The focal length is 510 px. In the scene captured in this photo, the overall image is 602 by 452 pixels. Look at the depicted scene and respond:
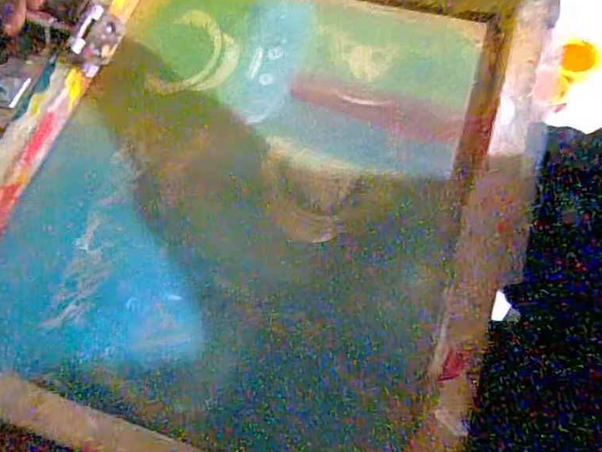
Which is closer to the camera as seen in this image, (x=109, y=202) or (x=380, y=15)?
(x=109, y=202)

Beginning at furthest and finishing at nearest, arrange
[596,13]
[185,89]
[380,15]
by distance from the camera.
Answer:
[596,13]
[380,15]
[185,89]

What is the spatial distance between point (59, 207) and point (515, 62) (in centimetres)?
46.1

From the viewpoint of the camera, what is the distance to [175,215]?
476mm

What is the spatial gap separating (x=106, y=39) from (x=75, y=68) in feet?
0.14

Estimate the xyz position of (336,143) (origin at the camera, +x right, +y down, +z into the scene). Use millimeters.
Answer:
(33, -81, 513)

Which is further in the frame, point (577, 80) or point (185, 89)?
point (577, 80)

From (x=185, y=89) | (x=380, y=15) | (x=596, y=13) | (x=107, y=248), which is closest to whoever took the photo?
(x=107, y=248)

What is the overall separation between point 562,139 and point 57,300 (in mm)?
461

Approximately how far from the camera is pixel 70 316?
1.384 ft

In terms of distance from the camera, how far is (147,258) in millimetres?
456

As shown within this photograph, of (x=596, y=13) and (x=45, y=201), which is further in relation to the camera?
(x=596, y=13)

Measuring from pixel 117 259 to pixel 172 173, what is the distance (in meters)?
0.10

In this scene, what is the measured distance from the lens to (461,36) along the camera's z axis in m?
0.55

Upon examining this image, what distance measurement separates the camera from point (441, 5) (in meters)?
0.57

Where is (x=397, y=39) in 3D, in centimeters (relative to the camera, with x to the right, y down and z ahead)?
(9.9, -19.9, 56.6)

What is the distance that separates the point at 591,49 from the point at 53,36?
1.07 meters

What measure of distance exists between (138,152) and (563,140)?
1.259 feet

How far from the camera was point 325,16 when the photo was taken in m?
0.58

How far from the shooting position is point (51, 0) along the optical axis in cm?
50.3

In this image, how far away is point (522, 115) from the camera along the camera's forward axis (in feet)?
1.59

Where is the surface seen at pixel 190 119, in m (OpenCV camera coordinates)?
(-0.116, -0.109, 0.515)

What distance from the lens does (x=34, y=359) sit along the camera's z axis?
1.294 feet
